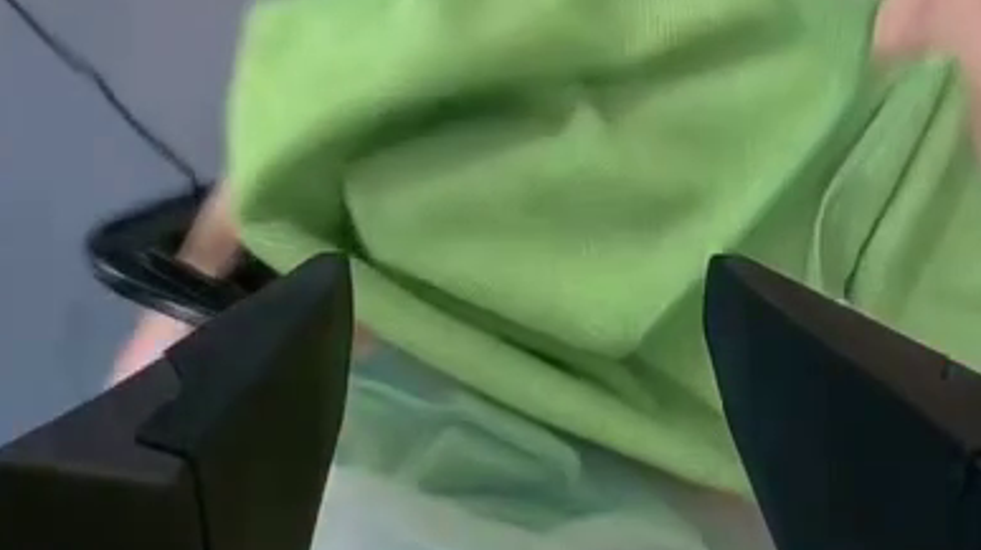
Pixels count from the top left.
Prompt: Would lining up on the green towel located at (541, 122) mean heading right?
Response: Yes

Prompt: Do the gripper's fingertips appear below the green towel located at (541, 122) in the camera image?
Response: Yes

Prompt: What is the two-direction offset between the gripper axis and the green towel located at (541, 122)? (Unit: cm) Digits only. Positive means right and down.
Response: [1.5, 2.9]

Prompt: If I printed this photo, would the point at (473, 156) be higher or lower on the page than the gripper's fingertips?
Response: Higher

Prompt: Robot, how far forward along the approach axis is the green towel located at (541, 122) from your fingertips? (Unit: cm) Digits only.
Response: 16.5

